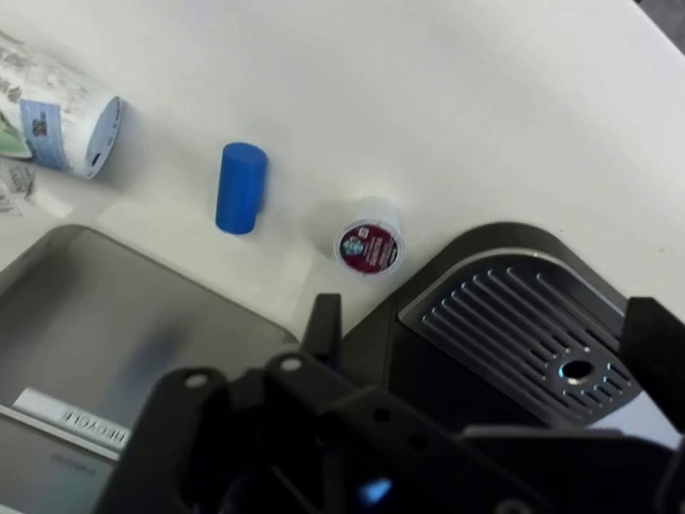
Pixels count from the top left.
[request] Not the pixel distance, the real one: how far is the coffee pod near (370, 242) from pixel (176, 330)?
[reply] about 17.2 cm
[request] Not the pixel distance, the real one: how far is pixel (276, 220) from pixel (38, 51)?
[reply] about 19.5 cm
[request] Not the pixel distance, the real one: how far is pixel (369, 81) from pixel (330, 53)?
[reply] about 3.0 cm
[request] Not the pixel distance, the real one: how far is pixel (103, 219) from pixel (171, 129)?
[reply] about 11.1 cm
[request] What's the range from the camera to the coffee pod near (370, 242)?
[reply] about 36.2 cm
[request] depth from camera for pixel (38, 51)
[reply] about 37.3 cm
